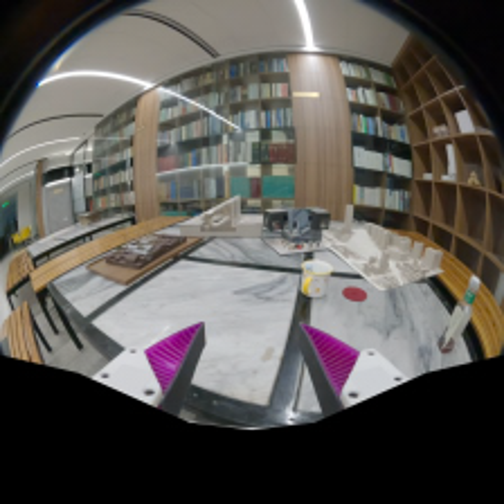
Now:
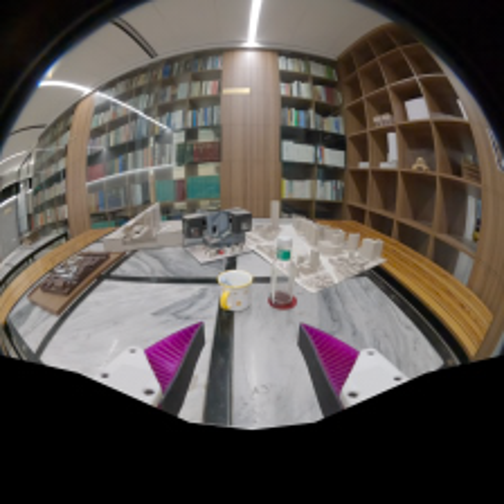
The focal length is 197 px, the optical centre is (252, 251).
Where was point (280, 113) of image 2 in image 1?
[350, 119]
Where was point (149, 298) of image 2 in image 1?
[230, 278]
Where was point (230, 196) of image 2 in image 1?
[304, 198]
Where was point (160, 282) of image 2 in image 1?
[241, 266]
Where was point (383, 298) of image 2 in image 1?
[438, 303]
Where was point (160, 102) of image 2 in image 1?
[231, 101]
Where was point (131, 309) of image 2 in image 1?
[211, 286]
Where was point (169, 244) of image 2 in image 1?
[248, 235]
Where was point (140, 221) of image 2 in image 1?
[220, 211]
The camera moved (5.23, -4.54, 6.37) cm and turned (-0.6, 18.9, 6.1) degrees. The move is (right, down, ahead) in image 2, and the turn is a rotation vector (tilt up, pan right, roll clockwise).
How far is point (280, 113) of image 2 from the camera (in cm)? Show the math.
In image 1: (350, 119)
Lens distortion: too large to triangulate
Depth by eye ≈ 206.6 cm
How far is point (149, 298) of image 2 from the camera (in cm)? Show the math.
In image 1: (230, 278)
Lens distortion: too large to triangulate
Depth by eye ≈ 59.0 cm
